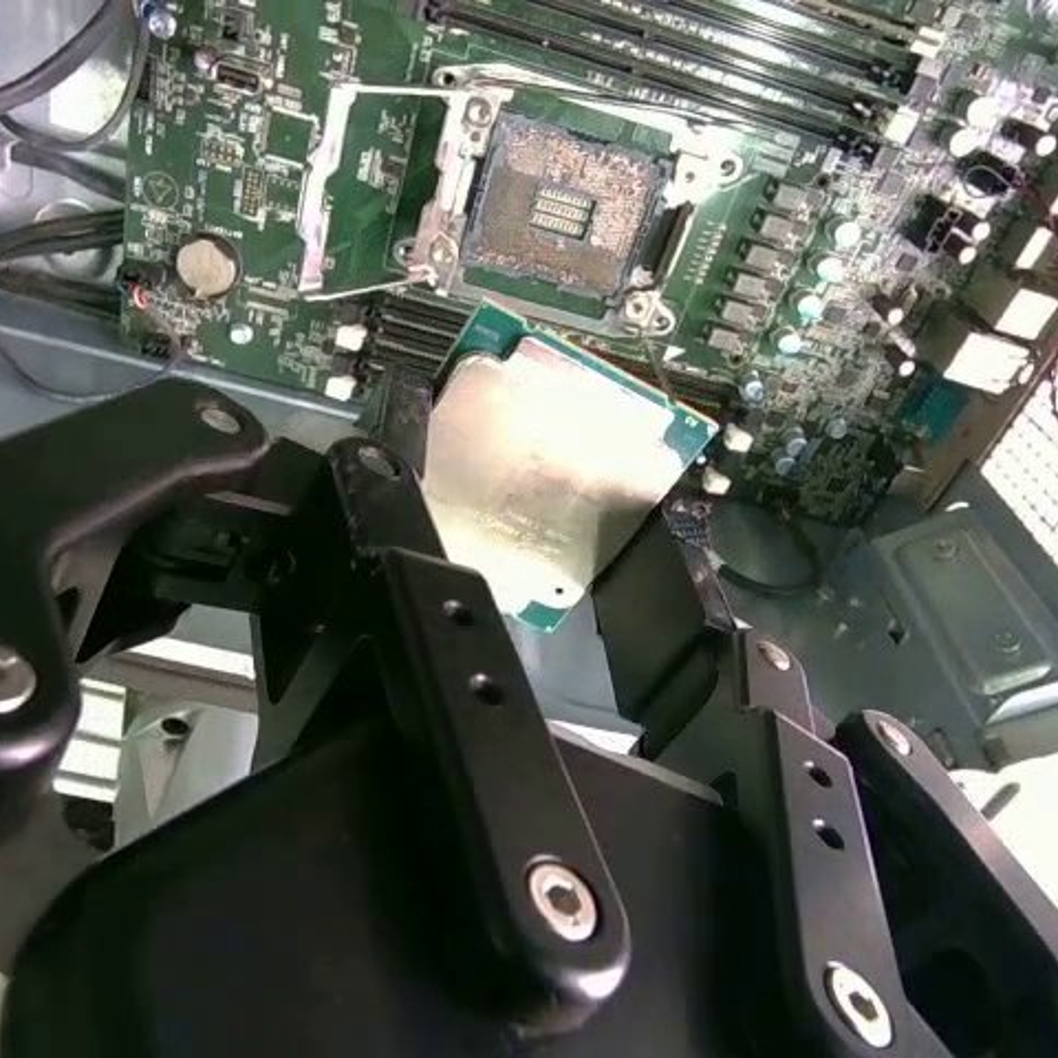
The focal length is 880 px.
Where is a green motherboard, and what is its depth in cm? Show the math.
Location: (730, 192)
Edges: (128, 262), (1019, 262)
Apparent span = 1019 - 128 = 891 px
Real span ~ 30.1 cm
Depth = focal length * real span / apparent span = 880 * 30.1 / 891 = 29.7 cm
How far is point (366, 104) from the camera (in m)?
0.275
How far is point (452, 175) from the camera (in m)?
0.278
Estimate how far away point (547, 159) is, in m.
0.279
